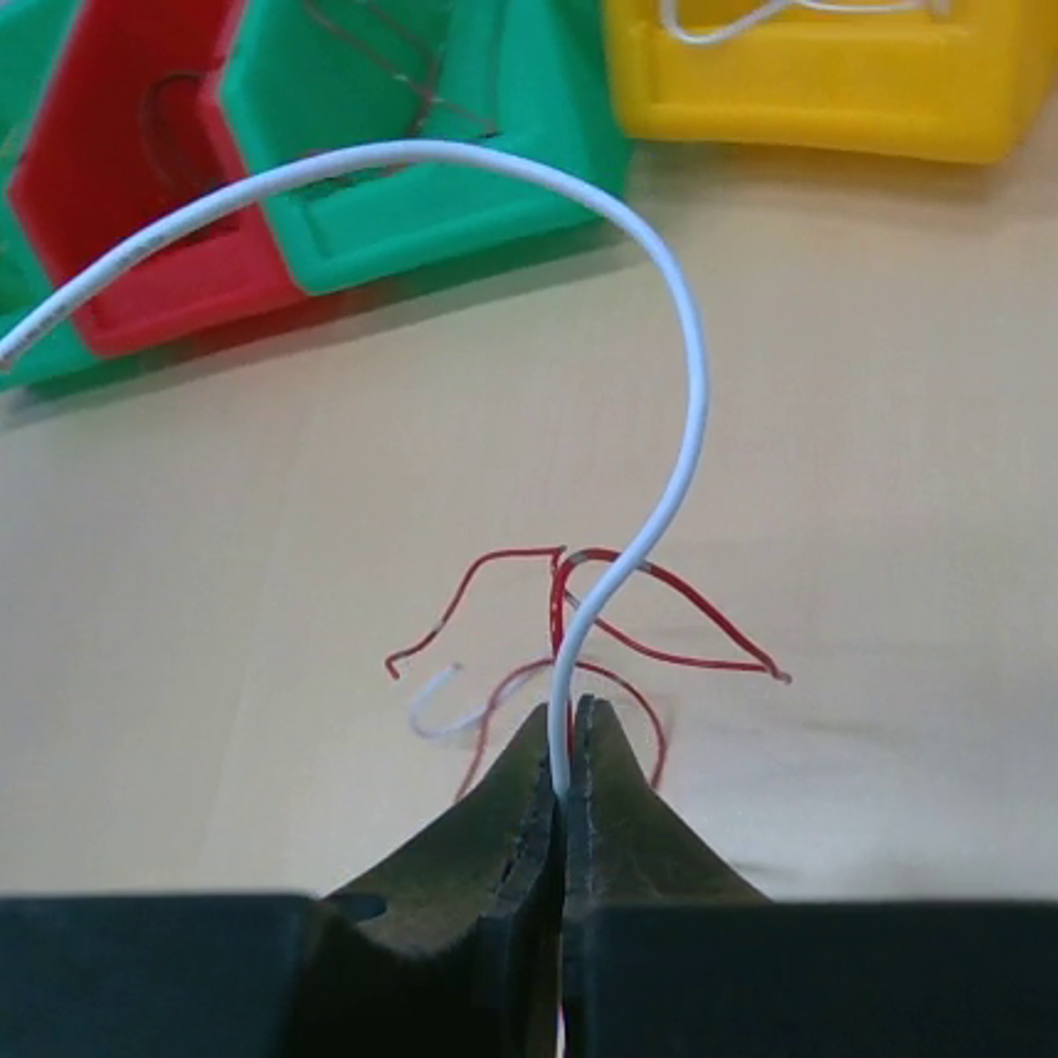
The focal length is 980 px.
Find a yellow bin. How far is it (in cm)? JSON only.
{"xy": [930, 85], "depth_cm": 23.1}
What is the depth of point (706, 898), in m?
0.078
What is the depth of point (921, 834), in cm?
20.6
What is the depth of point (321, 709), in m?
0.303
